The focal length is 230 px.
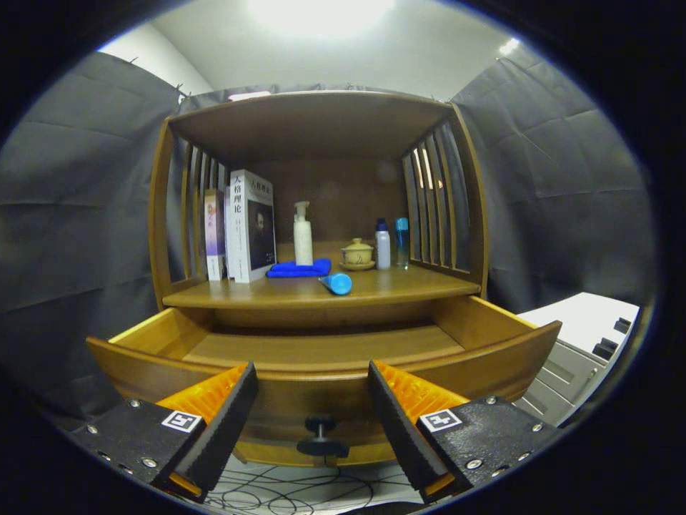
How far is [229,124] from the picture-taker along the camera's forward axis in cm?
36.0

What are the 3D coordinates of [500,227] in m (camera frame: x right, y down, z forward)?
(0.914, -0.207, 1.113)

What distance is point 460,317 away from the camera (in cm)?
36.5

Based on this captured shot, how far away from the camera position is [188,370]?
0.430ft

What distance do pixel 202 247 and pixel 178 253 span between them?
518 millimetres

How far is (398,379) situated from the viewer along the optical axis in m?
0.119

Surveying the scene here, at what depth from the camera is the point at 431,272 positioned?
496mm

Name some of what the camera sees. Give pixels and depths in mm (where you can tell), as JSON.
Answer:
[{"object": "pump bottle", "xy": [303, 234], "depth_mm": 559}, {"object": "folded cloth", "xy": [299, 269], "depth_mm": 517}, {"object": "lidded cup", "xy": [357, 254], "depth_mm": 551}, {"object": "cabinet", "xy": [162, 214], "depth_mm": 305}, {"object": "tube", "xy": [337, 283], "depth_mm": 340}, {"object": "drawer knob", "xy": [321, 438]}]

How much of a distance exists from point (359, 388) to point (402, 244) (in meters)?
0.500

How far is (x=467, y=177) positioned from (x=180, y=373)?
48.9 centimetres

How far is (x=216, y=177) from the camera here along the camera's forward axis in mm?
512

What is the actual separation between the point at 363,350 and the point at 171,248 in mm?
901

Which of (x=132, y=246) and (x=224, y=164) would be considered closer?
(x=224, y=164)

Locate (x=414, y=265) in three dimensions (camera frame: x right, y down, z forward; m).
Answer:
(0.199, 0.022, 0.633)

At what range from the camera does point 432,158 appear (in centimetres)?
46.1

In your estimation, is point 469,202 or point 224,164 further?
point 224,164

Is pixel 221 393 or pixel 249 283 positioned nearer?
pixel 221 393

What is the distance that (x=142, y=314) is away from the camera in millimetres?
668
